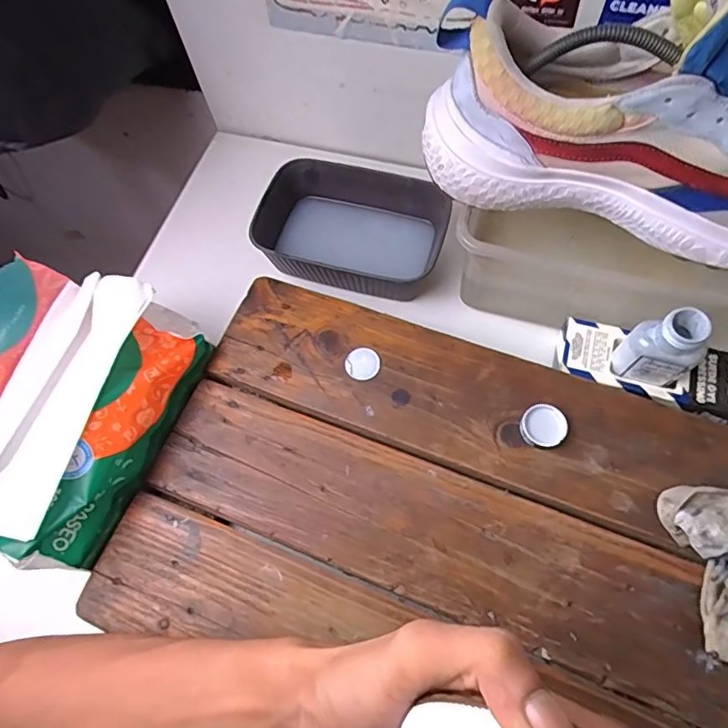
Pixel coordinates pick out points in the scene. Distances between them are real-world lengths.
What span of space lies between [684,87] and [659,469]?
0.237 meters

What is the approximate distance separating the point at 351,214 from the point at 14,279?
291mm

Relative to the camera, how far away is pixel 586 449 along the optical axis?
363mm

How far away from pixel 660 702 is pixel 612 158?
1.079ft

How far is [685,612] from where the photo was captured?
321mm

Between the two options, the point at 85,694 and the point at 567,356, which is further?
the point at 567,356

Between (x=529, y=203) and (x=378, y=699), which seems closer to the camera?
(x=378, y=699)

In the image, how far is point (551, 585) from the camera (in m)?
0.332

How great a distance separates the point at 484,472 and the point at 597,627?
11.5cm

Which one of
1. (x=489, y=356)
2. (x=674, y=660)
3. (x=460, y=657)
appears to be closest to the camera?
(x=460, y=657)

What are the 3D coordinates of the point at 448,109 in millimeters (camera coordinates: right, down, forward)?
(57, -170, 344)

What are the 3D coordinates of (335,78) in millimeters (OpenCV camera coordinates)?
(-27, -272, 489)

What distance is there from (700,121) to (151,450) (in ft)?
1.323

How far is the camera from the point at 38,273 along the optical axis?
37.5 centimetres

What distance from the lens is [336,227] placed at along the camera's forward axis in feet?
1.677

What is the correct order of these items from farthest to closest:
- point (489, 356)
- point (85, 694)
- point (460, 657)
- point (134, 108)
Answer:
point (134, 108)
point (489, 356)
point (85, 694)
point (460, 657)

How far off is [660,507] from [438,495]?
14.4cm

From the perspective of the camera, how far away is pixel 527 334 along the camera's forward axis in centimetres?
45.6

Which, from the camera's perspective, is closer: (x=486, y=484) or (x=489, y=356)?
(x=486, y=484)

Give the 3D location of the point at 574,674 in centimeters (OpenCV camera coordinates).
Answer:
(12.9, 19.0, 31.4)

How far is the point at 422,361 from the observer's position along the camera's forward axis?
0.404 m

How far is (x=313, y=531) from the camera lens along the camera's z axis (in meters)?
0.356

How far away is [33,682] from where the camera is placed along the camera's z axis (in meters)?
0.281
